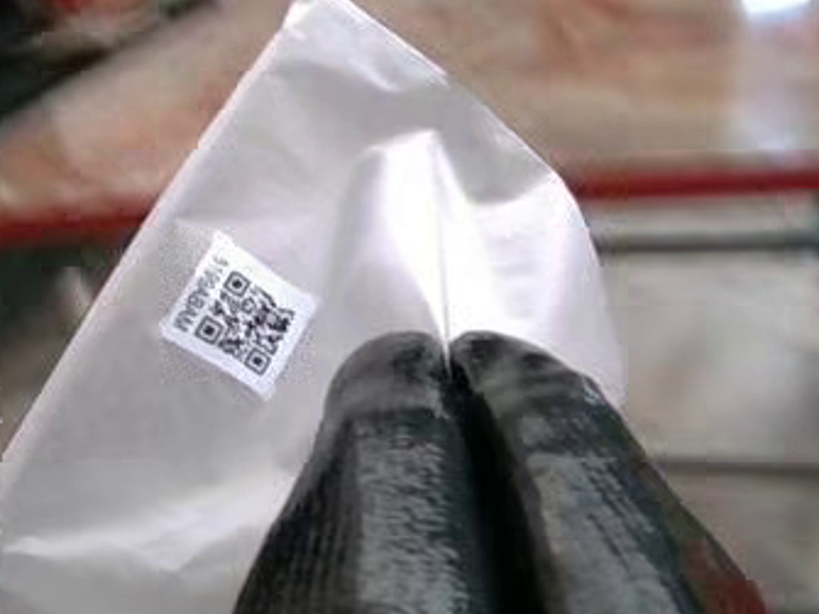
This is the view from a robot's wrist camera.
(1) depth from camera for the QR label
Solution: 114 millimetres.
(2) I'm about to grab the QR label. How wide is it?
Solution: 14 millimetres.
